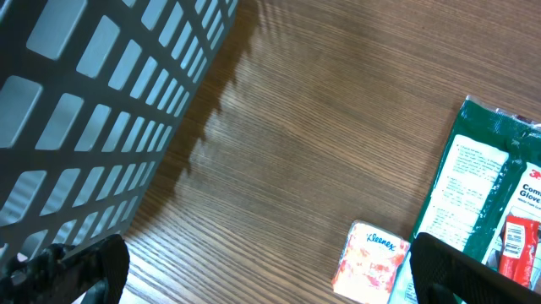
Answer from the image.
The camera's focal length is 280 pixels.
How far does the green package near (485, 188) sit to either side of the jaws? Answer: right 21.8 centimeters
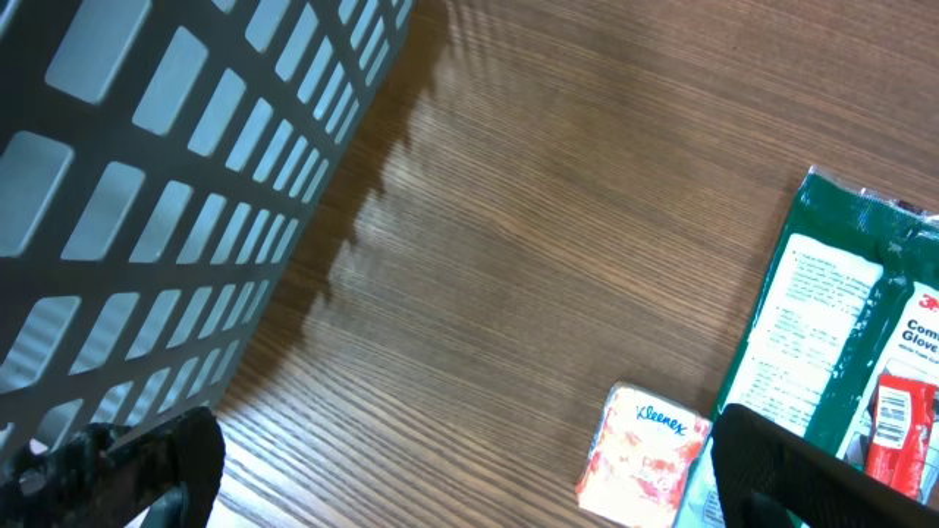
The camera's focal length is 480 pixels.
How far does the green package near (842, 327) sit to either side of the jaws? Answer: right 21.8 centimeters
